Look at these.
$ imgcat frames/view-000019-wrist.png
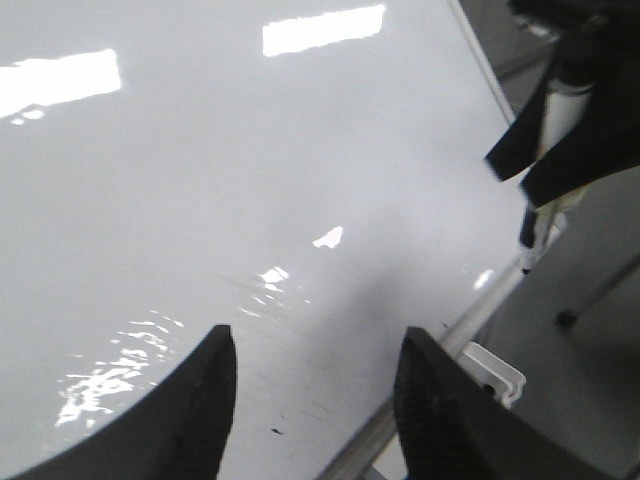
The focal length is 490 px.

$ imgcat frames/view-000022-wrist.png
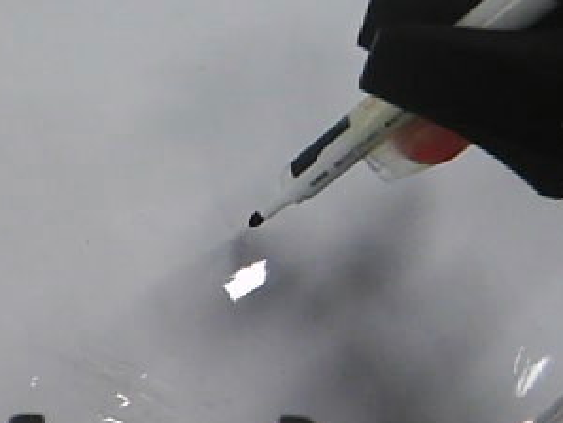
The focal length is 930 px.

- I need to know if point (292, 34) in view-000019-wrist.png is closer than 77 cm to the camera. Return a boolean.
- True
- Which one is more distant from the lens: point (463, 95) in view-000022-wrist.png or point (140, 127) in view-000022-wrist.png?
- It would be point (140, 127) in view-000022-wrist.png.
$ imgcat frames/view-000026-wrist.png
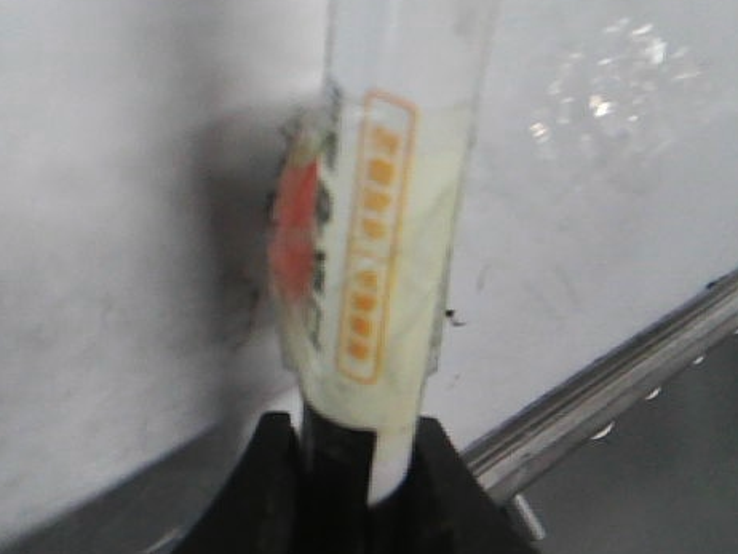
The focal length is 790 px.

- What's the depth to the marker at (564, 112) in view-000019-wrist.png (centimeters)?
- Looks like 22 cm.
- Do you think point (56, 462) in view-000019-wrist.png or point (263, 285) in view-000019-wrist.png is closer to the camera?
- It's point (56, 462) in view-000019-wrist.png.
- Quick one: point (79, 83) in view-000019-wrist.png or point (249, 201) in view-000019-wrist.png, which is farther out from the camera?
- Point (249, 201) in view-000019-wrist.png sits farther back.
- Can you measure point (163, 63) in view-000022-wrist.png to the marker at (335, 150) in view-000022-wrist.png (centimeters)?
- About 8 cm apart.
